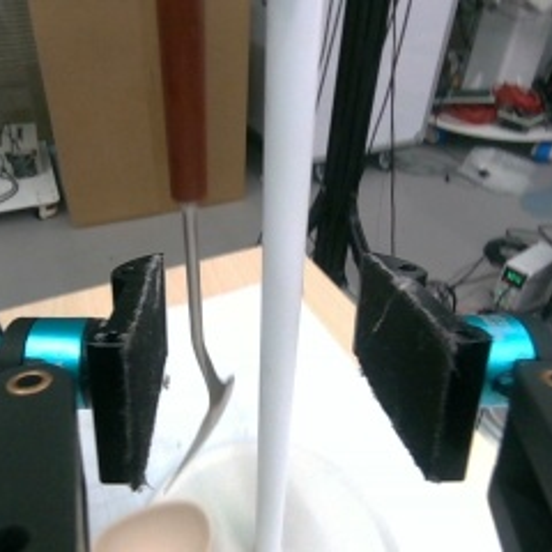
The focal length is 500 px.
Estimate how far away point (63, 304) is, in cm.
66.7
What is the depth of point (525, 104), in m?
2.445
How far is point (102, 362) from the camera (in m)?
0.074
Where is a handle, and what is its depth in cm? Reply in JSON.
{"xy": [189, 180], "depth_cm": 21.6}
